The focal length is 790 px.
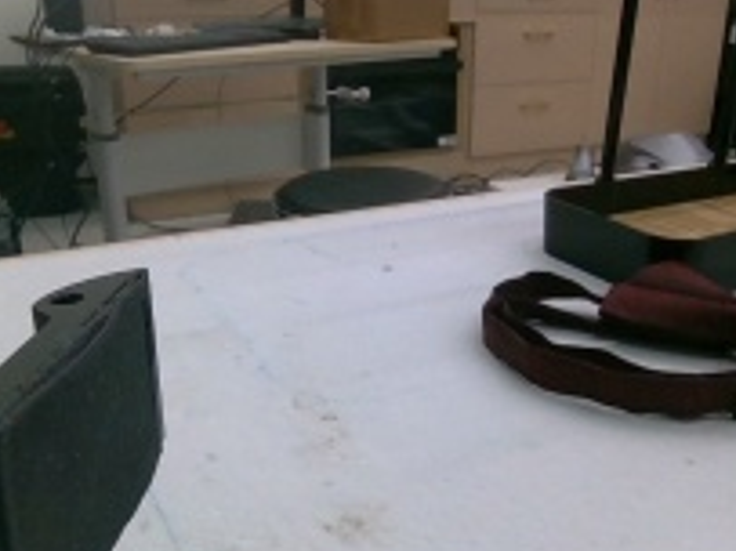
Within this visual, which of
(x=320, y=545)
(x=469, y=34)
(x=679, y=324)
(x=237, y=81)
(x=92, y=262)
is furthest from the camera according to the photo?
(x=469, y=34)

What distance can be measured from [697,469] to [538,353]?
0.215 ft

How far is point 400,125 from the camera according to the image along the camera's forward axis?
2.966m

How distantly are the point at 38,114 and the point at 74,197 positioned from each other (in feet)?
0.970

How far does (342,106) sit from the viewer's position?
2787 mm

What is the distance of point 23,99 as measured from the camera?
8.230ft

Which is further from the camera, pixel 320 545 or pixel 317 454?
pixel 317 454

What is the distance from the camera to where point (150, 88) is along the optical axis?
2424 mm

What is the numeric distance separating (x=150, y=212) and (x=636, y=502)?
2406 millimetres

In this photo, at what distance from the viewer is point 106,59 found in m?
1.384

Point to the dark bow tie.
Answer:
[650,320]

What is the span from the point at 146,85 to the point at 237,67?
1.100m

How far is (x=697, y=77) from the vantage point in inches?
124.69

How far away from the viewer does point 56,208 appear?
104.88 inches

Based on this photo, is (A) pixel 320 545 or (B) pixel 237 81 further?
(B) pixel 237 81

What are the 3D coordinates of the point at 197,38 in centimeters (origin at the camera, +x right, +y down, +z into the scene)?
(-33.3, -46.5, 154.7)

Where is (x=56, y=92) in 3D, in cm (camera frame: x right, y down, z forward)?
(-99.2, -58.3, 252.3)

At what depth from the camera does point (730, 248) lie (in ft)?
1.134
